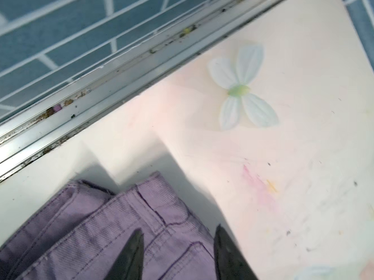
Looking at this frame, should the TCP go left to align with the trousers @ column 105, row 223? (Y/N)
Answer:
Y
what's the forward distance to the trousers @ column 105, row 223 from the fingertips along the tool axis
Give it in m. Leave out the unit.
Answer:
0.063
